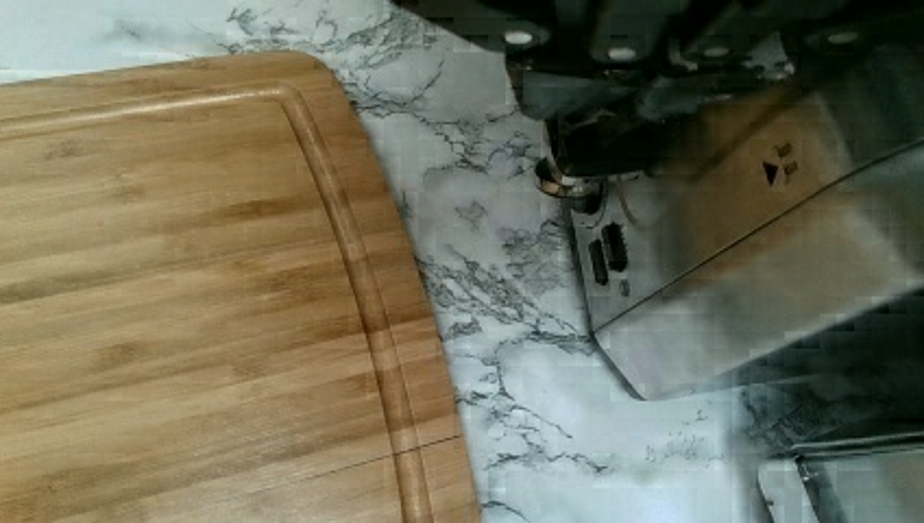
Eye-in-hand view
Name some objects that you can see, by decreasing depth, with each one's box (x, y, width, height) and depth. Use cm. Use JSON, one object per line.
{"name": "wooden cutting board", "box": [0, 52, 477, 471], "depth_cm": 24.0}
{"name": "shiny metal object", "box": [536, 157, 70, 57], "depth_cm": 23.5}
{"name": "shiny metal object", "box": [573, 48, 351, 351], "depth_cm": 14.5}

